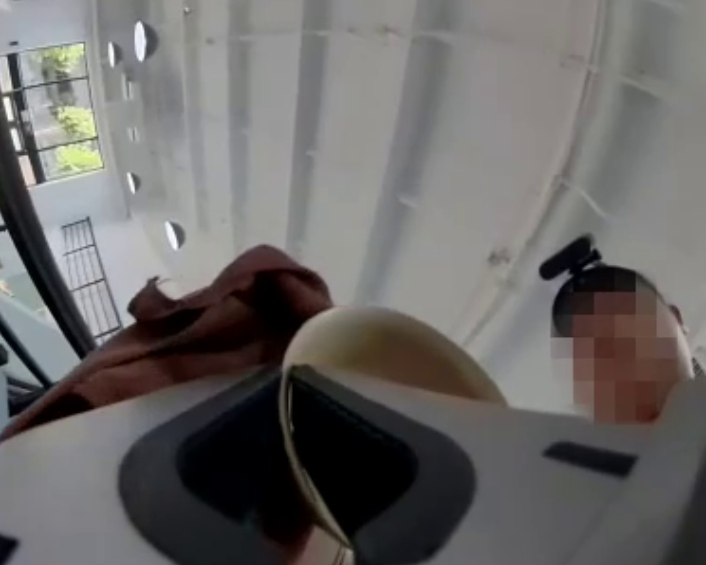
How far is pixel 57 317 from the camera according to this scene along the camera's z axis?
1.854ft

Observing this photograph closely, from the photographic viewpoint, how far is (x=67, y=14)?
7.061ft

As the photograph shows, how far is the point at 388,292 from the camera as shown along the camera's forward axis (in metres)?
3.38

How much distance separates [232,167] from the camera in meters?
4.20

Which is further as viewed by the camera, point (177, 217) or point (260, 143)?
point (177, 217)

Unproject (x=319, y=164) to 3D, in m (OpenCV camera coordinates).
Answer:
(-0.371, -1.469, 3.348)

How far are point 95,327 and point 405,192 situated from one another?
519.7 cm

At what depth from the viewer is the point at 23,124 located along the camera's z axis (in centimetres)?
275.6

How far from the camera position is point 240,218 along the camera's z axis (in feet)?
15.92

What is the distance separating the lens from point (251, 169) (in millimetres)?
4115

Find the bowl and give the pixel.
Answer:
(395, 357)

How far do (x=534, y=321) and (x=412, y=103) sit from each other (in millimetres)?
2030

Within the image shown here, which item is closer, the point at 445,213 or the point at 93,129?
the point at 445,213

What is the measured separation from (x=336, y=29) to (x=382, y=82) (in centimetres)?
86.7

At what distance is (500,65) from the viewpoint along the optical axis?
1.67m

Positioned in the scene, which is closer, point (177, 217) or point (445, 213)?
point (445, 213)

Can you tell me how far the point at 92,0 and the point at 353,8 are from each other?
582.0cm

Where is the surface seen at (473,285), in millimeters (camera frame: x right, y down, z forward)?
(1042, 43, 2528)
